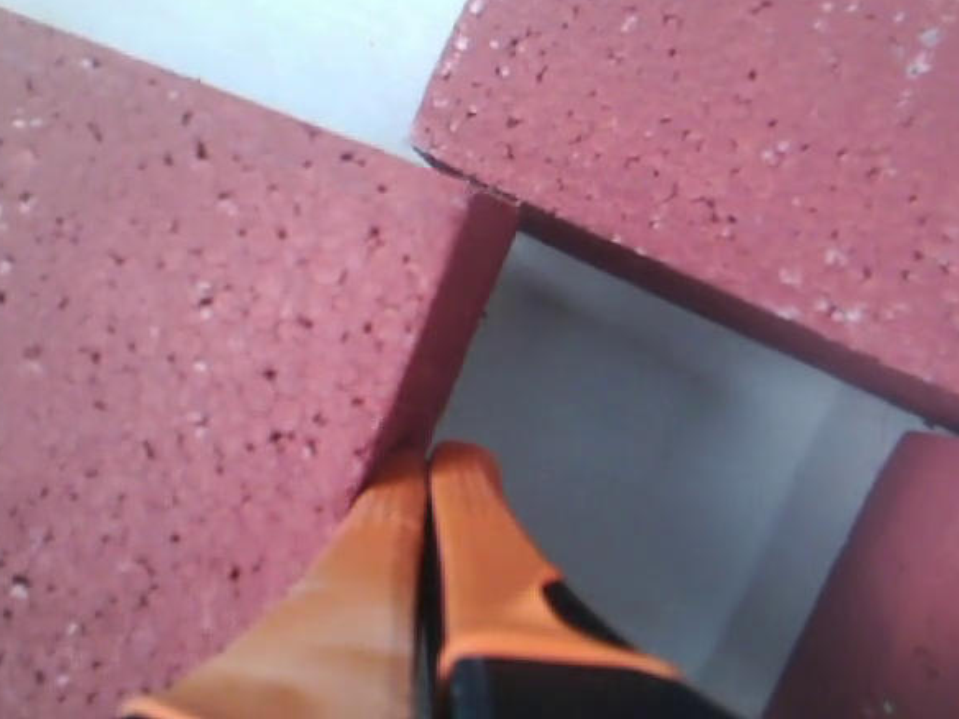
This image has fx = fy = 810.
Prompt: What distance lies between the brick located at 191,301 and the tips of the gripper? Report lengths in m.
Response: 0.046

